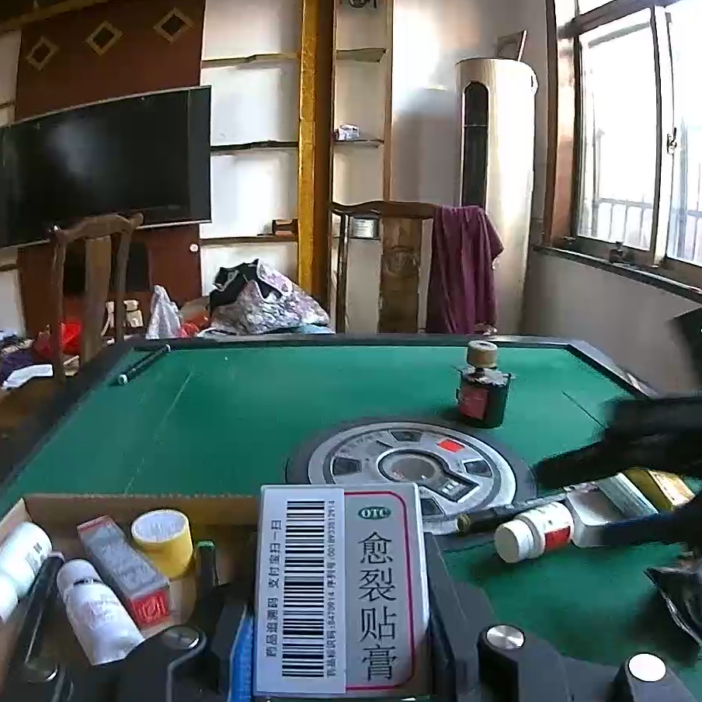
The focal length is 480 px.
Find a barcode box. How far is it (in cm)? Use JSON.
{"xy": [342, 556], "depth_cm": 9.6}
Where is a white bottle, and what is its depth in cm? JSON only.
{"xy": [104, 630], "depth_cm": 20.8}
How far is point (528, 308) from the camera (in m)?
2.184
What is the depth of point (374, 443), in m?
0.478
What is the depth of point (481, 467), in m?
0.440
